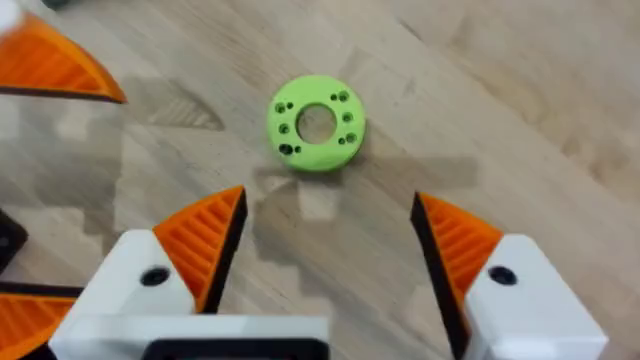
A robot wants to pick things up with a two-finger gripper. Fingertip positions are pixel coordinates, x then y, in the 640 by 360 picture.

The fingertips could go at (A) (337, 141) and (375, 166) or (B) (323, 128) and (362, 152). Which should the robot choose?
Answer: B

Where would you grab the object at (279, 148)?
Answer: [[258, 127], [313, 125]]

